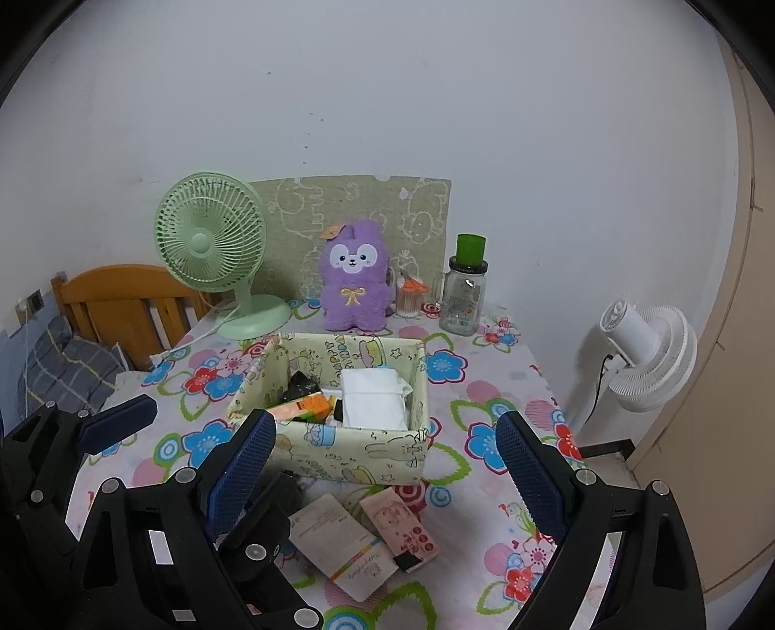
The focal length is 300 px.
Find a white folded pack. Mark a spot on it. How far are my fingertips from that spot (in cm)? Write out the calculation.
Where the fingertips would meet: pixel (387, 414), depth ≈ 12.9 cm
White folded pack: pixel (373, 405), depth ≈ 30.3 cm
Forward = object depth - fingertip depth = 30.3 - 12.9 = 17.4 cm
Right of the fingertips ≈ -1.3 cm
Down from the fingertips ≈ 4.0 cm
Total distance = √(forward² + right² + down²) = √(17.4² + (-1.3)² + 4.0²) = 17.9 cm
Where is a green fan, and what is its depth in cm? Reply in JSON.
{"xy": [213, 243], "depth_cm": 40.1}
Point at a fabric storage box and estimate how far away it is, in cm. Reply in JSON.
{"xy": [339, 451], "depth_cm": 25.8}
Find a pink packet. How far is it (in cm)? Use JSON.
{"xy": [400, 528], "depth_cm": 24.7}
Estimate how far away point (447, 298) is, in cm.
54.8
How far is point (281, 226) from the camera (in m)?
0.610
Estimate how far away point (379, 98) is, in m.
0.459
